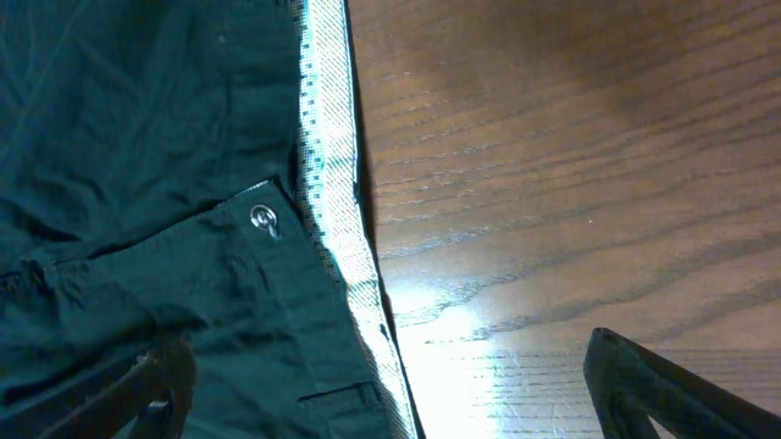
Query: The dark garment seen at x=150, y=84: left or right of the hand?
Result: Hmm, left.
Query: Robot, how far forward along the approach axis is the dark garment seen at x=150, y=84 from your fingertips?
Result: 0.177m.
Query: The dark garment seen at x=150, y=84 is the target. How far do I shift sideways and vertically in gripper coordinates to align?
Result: It's 0.144m to the left and 0.046m up in the gripper's frame.
